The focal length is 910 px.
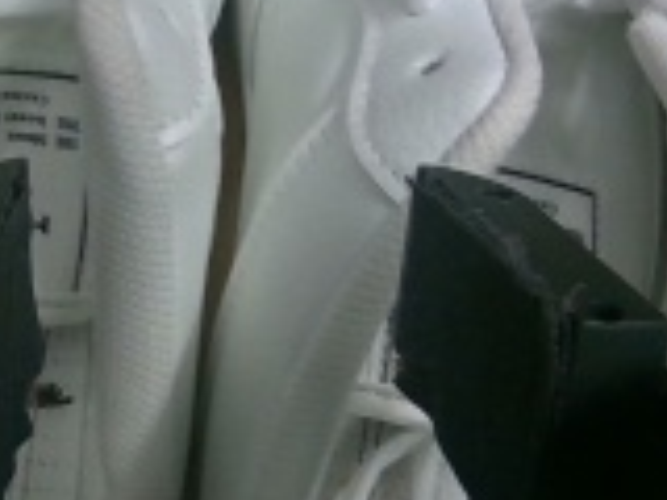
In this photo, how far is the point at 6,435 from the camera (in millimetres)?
81

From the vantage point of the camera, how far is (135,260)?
120mm

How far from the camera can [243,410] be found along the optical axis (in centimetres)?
13.5

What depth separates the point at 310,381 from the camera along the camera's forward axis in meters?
0.13

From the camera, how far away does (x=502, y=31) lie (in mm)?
138

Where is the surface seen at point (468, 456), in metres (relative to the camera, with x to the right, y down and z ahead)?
(0.012, 0.019, 0.090)

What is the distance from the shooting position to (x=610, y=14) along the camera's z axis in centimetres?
15.7

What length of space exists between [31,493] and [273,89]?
0.297ft

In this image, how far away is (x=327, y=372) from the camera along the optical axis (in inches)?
4.98

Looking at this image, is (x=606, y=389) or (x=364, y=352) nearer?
(x=606, y=389)

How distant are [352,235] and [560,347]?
2.12 inches

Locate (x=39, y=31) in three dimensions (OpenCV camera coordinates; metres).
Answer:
(-0.051, -0.039, 0.151)

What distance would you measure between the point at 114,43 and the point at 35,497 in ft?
0.32

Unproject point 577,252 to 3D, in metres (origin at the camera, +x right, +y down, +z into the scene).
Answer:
(0.021, 0.000, 0.087)

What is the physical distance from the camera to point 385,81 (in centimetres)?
13.7

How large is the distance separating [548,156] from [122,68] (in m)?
0.08

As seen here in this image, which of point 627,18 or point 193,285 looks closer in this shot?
point 193,285

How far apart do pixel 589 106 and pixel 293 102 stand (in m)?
0.05

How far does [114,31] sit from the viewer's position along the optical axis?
11.5 cm

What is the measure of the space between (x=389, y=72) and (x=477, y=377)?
0.06 metres

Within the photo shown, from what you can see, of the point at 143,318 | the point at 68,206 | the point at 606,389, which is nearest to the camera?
the point at 606,389

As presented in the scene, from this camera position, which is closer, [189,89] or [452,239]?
[452,239]

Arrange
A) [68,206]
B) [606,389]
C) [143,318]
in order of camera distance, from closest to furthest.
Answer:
1. [606,389]
2. [143,318]
3. [68,206]
